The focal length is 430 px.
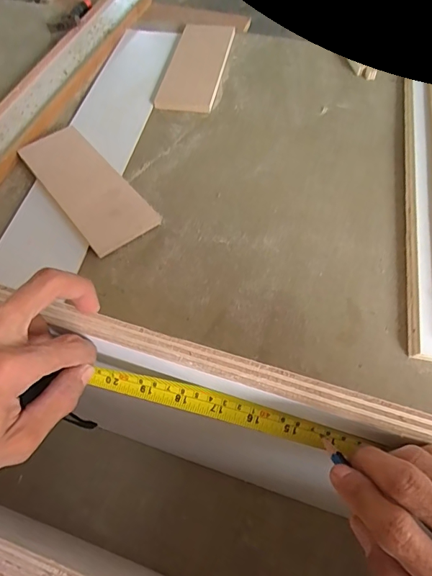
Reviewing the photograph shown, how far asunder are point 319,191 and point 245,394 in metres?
0.597

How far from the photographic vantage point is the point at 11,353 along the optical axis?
0.232m

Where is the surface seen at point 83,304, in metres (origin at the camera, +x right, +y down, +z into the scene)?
(-0.088, 0.011, 0.288)

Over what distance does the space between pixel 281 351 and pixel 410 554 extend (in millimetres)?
439

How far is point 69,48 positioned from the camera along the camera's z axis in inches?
39.55

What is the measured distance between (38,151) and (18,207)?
12.6cm

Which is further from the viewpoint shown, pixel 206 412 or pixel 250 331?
pixel 250 331

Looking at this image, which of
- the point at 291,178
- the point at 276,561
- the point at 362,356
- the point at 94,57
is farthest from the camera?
the point at 94,57

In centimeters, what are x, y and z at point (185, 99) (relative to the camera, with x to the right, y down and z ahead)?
(-6.6, -40.5, 93.2)

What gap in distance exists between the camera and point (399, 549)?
199 millimetres

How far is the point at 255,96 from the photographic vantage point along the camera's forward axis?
936mm

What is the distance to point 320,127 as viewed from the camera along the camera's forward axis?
879 millimetres

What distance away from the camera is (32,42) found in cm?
107.0

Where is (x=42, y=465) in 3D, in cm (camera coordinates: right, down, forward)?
(-22.1, 22.6, 55.2)

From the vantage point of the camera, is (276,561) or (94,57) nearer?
(276,561)

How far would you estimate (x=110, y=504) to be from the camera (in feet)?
1.737

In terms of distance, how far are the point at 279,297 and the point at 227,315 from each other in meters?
0.088

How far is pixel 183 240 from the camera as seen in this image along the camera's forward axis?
0.743 metres

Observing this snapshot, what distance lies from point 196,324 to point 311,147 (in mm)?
437

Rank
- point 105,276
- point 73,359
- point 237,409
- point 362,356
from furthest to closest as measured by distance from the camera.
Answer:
point 105,276
point 362,356
point 237,409
point 73,359

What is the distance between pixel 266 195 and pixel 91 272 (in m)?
0.338

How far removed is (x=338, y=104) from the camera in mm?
909
